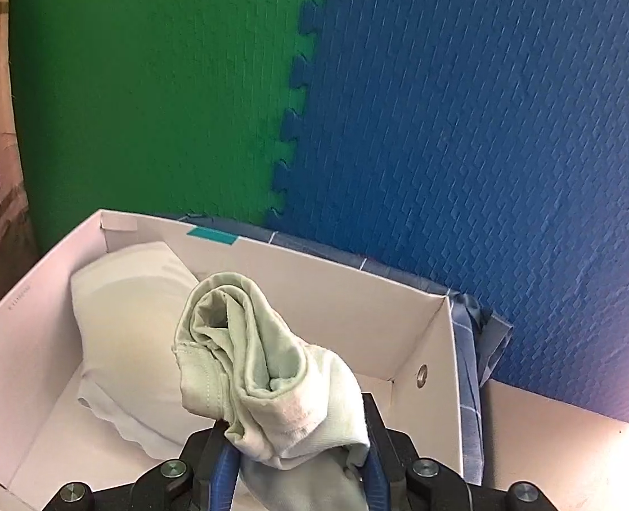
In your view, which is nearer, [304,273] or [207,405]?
[207,405]

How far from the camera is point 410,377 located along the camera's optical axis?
0.882 feet

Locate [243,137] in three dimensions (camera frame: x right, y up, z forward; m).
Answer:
(-0.094, 0.163, 0.451)

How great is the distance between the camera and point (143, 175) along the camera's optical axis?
504mm

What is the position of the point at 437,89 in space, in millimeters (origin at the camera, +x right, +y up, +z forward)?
(142, 198, 357)

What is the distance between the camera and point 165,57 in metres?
0.400

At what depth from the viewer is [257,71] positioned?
1.301 feet

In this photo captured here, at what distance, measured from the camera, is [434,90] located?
358mm

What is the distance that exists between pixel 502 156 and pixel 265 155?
0.305 metres

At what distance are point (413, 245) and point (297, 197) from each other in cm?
17.1

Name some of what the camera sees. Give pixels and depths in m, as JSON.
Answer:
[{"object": "open white box", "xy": [447, 382], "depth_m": 0.197}, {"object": "white garment", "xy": [126, 320], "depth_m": 0.212}]

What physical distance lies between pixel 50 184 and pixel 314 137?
53.0 centimetres

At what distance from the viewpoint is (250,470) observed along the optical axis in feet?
0.285

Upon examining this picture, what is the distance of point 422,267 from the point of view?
48.0 centimetres

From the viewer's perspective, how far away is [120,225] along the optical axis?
26.1 cm

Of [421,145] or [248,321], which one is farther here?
[421,145]

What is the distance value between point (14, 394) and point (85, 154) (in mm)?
473

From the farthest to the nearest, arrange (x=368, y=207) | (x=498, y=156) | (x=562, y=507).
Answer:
(x=368, y=207) > (x=498, y=156) > (x=562, y=507)
